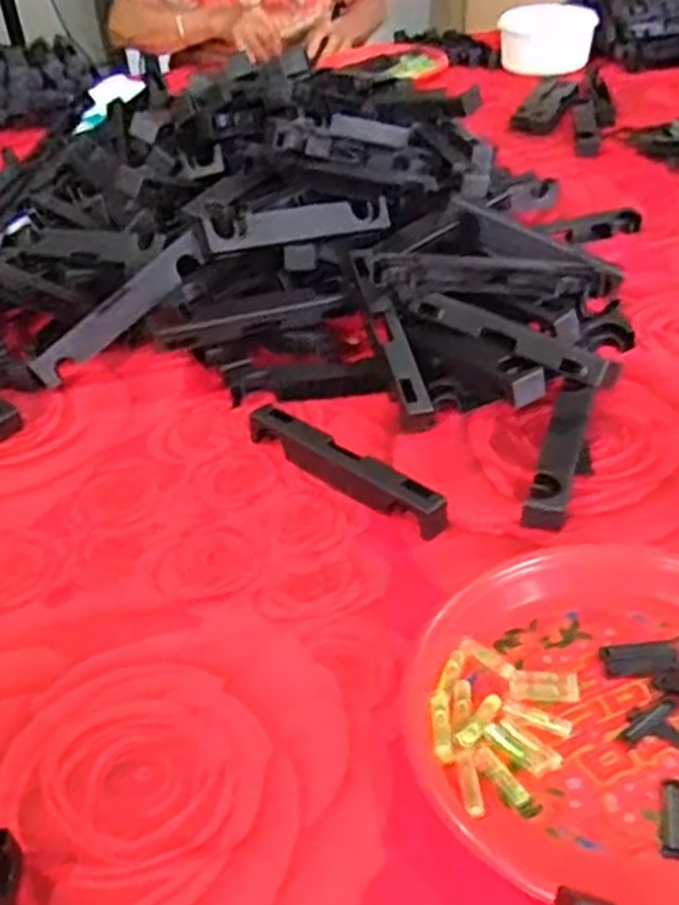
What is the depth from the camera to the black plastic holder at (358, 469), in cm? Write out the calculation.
Edges: (249, 417), (448, 524)
True size across the view ≈ 17.8 cm
Size in pixels = √((448 - 249)² + (524 - 417)²) = 226 px
Focal length ≈ 870 px
Distance = focal length × true size / size in pixels = 870 × 17.8 / 226 = 68.5 cm
